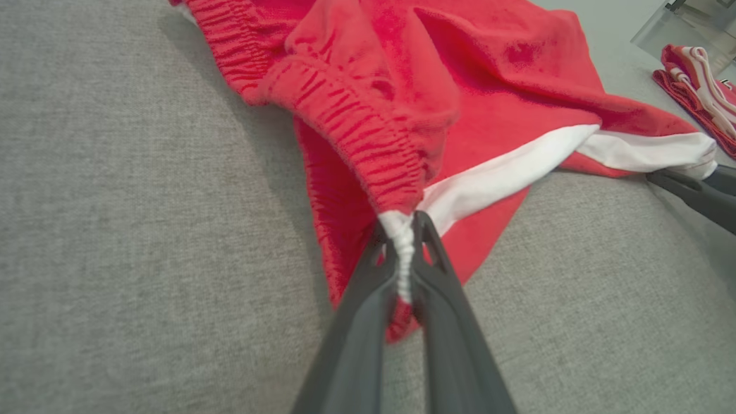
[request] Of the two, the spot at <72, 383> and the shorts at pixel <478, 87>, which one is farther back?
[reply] The shorts at pixel <478, 87>
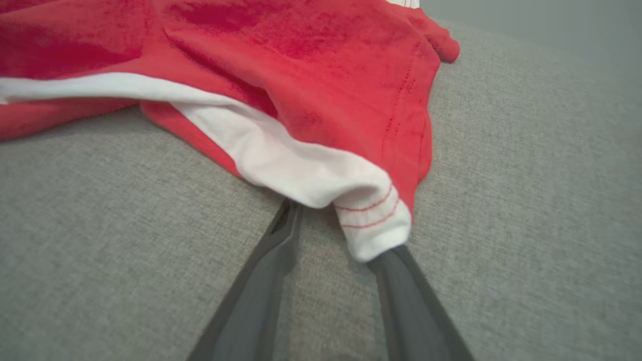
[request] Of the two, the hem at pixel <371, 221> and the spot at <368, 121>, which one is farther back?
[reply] The spot at <368, 121>
